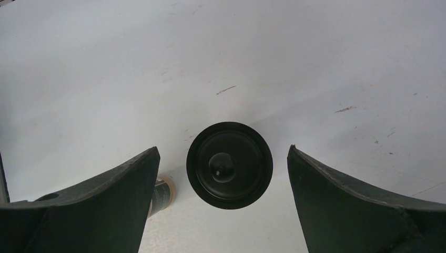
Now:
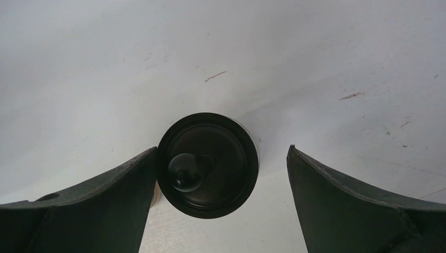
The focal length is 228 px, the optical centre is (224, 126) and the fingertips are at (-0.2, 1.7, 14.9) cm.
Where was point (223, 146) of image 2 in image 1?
[244, 149]
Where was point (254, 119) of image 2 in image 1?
[261, 128]
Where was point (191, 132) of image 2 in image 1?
[217, 138]
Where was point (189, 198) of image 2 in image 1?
[215, 192]
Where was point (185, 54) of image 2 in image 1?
[199, 69]
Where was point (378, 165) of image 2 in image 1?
[369, 169]
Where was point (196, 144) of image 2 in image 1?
[222, 147]
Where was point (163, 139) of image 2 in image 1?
[193, 143]
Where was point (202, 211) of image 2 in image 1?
[226, 203]
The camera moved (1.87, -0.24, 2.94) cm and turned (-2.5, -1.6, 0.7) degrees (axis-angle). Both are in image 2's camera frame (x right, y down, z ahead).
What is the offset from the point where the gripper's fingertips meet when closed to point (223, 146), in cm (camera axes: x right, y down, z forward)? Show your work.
Match in image 1: (244, 149)
Lens distortion: small
Without the rotation = (244, 149) rotated by (2.5, 1.6, -0.7) degrees = (251, 139)
Parallax in x = 251 − 223 = 28 px
Pixels from centre = 251 − 224 = 27 px
Depth = (focal length × move right − pixels from centre × move ahead) / parallax = (228 × 1.87 − 27 × 2.94) / 28 = (426.36 − 79.38) / 28 = 346.98 / 28 = 12.4 cm
Right of the camera = (x − centre x) × depth / focal length = (223 − 224) × 12.4 / 228 = -0.1 cm
Down from the camera = (y − centre y) × depth / focal length = (146 − 126) × 12.4 / 228 = 1.1 cm
From the fingertips = (right, down, depth) − fingertips = (-0.1, 1.1, 12.4) − (-0.2, 1.7, 14.9) = (0.1, -0.6, -2.5) cm
Would closing now pinch that exact spot? no
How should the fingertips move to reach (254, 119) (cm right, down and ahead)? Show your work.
Match in image 1: (261, 128)
Lens distortion: small, but there's too little parallax to triangulate reliably
Depth ≈ 23.8 cm
Right of the camera = (x − centre x) × depth / focal length = (254 − 224) × 23.8 / 228 = 3.1 cm
Down from the camera = (y − centre y) × depth / focal length = (119 − 126) × 23.8 / 228 = -0.7 cm
From the fingertips = (right, down, depth) − fingertips = (3.1, -0.7, 23.8) − (-0.2, 1.7, 14.9) = (3.3, -2.4, 8.9) cm
Would closing now pinch that exact spot? no
